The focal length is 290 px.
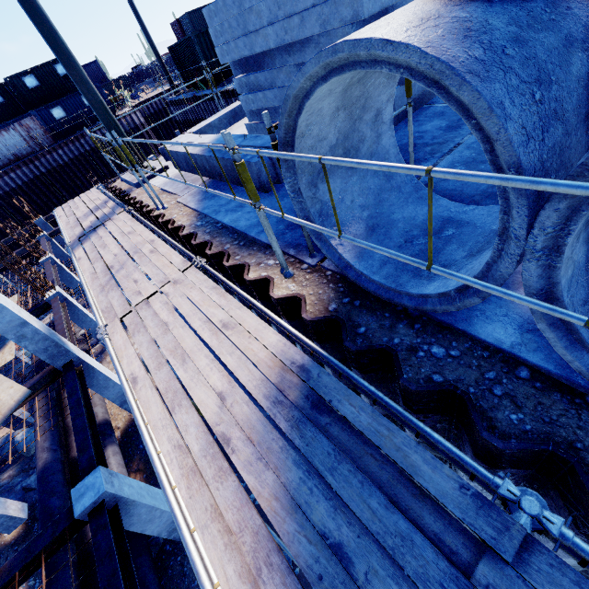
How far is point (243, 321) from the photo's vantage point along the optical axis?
298 cm

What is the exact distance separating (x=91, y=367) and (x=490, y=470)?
430 inches

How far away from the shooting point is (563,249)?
1242mm

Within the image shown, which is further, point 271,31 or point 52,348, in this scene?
point 52,348

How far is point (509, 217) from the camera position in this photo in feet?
4.33

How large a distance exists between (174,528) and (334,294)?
26.3 feet

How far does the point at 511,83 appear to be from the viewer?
1.13m

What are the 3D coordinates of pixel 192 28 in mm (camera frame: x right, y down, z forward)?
(-12108, -31611, 35062)

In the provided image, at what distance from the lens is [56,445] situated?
970 cm

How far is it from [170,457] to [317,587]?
1312mm

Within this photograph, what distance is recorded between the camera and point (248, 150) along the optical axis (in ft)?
6.74

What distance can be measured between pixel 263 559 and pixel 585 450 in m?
1.75

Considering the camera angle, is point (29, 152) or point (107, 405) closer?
point (107, 405)

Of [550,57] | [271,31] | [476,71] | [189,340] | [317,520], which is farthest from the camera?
[271,31]

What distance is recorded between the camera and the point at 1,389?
351 inches

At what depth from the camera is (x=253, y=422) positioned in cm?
218

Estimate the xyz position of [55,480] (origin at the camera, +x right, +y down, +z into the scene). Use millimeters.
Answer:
(-7020, 5478, 8656)

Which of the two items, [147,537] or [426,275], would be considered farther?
[147,537]

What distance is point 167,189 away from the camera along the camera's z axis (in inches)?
254

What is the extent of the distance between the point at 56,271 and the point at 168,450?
1740cm

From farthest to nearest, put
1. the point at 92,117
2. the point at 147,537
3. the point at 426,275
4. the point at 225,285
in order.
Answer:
the point at 92,117, the point at 147,537, the point at 225,285, the point at 426,275

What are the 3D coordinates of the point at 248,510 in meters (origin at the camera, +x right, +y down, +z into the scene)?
(-0.28, 1.32, 1.80)

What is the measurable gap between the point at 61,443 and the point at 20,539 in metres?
3.65
